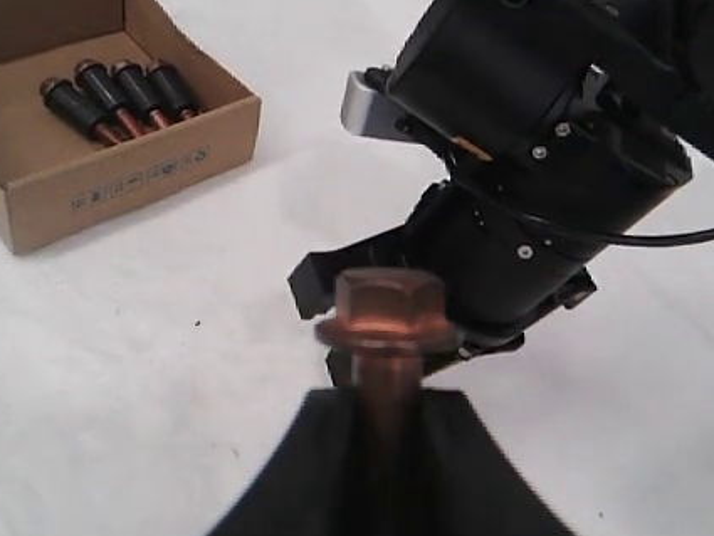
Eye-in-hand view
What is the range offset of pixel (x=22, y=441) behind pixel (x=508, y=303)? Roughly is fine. 92 mm more distance.
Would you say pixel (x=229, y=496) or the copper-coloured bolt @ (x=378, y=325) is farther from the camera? Pixel (x=229, y=496) lies farther out.
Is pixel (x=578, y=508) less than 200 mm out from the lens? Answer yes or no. No.
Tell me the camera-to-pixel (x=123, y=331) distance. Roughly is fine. Approximately 435 mm.
